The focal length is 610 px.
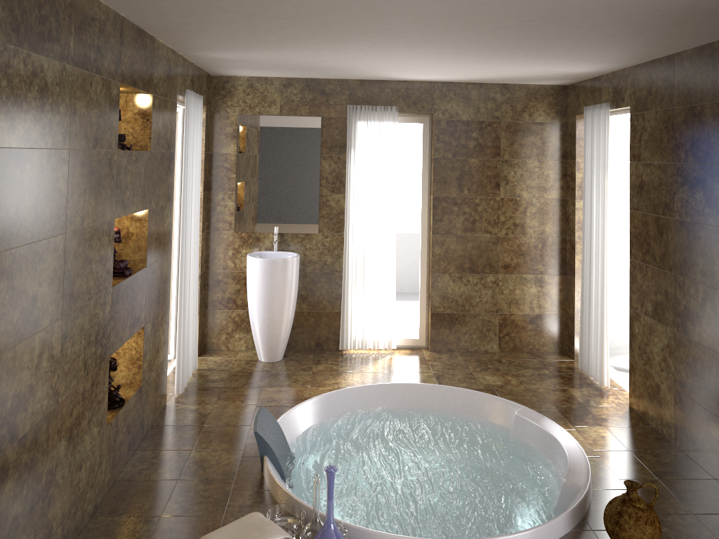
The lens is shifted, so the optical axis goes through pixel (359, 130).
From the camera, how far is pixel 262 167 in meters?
5.57

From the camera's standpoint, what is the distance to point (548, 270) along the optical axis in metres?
5.66

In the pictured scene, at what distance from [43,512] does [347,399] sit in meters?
2.03

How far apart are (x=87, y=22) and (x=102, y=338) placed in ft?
5.11

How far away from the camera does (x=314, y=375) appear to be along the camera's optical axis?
16.1 feet

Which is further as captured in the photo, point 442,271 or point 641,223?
point 442,271

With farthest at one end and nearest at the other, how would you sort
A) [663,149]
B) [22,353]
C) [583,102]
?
[583,102], [663,149], [22,353]

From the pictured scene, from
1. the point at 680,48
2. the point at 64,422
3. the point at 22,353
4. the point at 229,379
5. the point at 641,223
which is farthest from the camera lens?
the point at 229,379

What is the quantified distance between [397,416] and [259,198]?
2328 mm

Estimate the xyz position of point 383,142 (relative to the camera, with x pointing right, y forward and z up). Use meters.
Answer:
(0.22, 5.61, -0.11)

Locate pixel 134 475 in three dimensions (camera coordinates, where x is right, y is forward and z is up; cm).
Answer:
(-124, 334, -190)

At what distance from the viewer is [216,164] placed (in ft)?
18.2

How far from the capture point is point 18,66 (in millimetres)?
2169

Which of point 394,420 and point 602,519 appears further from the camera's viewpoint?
point 394,420

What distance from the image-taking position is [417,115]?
19.0ft

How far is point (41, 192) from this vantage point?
237 centimetres

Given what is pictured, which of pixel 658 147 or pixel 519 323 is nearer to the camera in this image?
pixel 658 147

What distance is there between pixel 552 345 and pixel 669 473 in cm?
214

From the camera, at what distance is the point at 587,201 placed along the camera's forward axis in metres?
5.13

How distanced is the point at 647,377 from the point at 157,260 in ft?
11.2

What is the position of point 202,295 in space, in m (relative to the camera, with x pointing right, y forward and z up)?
(-1.40, 5.43, -1.48)

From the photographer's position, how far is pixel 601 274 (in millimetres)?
4843

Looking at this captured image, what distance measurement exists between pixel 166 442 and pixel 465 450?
1.81 meters
